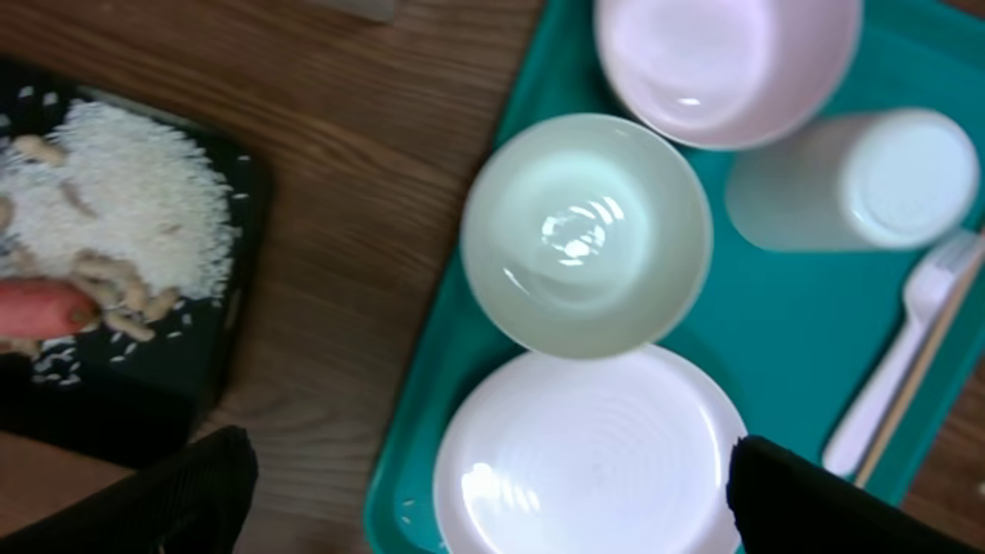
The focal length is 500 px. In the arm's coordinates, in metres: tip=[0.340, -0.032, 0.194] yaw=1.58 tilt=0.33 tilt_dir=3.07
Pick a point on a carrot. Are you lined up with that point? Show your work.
Carrot: at (50, 310)
Going straight down, the gripper lands at: (483, 309)
Error right in the image ≈ -0.222 m
Error up in the image ≈ -0.006 m
Image right, in the arm's axes = (cos(yaw), sin(yaw)) = (cos(1.58), sin(1.58)) = (-0.009, 1.000)
Image up, in the arm's axes = (-sin(yaw), cos(yaw)) = (-1.000, -0.009)
Move = error right × image right + error up × image up = -0.222 × (-0.009, 1.000) + (-0.006) × (-1.000, -0.009) = (0.008, -0.222) m
Target = tip + move = (0.340, -0.032) + (0.008, -0.222) = (0.348, -0.254) m
Length of the move = √(0.008² + (-0.222)²) = 0.222 m
Lined up (within 0.02 m)? 0.222 ≥ 0.02, so no
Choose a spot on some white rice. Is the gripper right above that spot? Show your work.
White rice: at (148, 185)
Going straight down, the gripper lands at: (483, 309)
Error right in the image ≈ -0.184 m
Error up in the image ≈ 0.060 m
Image right, in the arm's axes = (cos(yaw), sin(yaw)) = (cos(1.58), sin(1.58)) = (-0.009, 1.000)
Image up, in the arm's axes = (-sin(yaw), cos(yaw)) = (-1.000, -0.009)
Move = error right × image right + error up × image up = -0.184 × (-0.009, 1.000) + 0.060 × (-1.000, -0.009) = (-0.058, -0.185) m
Target = tip + move = (0.340, -0.032) + (-0.058, -0.185) = (0.282, -0.217) m
Length of the move = √((-0.058)² + (-0.185)²) = 0.194 m
Lined up (within 0.02 m)? 0.194 ≥ 0.02, so no
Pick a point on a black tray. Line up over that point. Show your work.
Black tray: at (125, 416)
Going straight down, the gripper lands at: (483, 309)
Error right in the image ≈ -0.212 m
Error up in the image ≈ -0.076 m
Image right, in the arm's axes = (cos(yaw), sin(yaw)) = (cos(1.58), sin(1.58)) = (-0.009, 1.000)
Image up, in the arm's axes = (-sin(yaw), cos(yaw)) = (-1.000, -0.009)
Move = error right × image right + error up × image up = -0.212 × (-0.009, 1.000) + (-0.076) × (-1.000, -0.009) = (0.078, -0.211) m
Target = tip + move = (0.340, -0.032) + (0.078, -0.211) = (0.418, -0.243) m
Length of the move = √(0.078² + (-0.211)²) = 0.225 m
Lined up before the move (within 0.02 m)? 0.225 ≥ 0.02, so no
